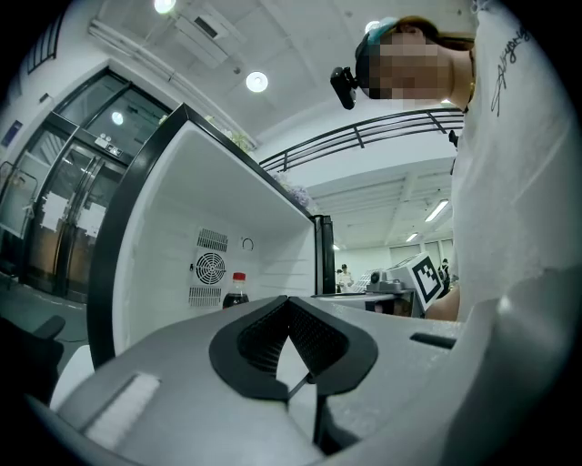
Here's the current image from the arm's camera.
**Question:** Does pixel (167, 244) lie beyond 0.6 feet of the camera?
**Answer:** Yes

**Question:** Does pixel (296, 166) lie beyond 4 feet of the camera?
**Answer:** Yes

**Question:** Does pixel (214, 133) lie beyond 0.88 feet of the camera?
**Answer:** No

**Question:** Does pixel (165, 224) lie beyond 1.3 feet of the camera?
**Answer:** No

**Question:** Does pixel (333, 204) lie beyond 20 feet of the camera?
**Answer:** No

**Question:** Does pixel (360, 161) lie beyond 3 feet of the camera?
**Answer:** Yes

